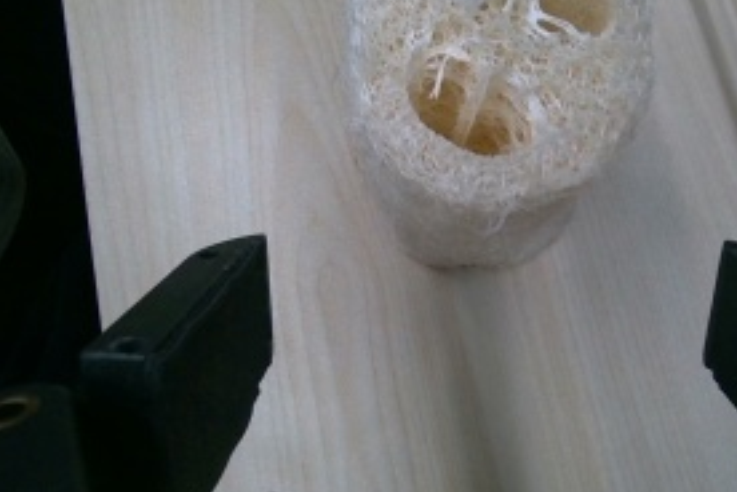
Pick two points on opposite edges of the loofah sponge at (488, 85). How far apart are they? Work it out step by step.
Actual span ≈ 5.6 cm
Opposite edges: (353, 85), (650, 85)
Span in the image = 650 − 353 = 297 px
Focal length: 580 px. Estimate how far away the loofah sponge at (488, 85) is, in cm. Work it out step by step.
Distance from the camera = focal length × actual span / span in the image = 580 × 5.6 / 297 = 10.9 cm
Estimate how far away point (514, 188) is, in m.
0.104
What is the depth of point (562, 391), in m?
0.170
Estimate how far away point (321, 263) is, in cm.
17.9
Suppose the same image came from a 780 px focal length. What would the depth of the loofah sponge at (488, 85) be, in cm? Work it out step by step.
Distance from the camera = focal length × actual span / span in the image = 780 × 5.6 / 297 = 14.7 cm
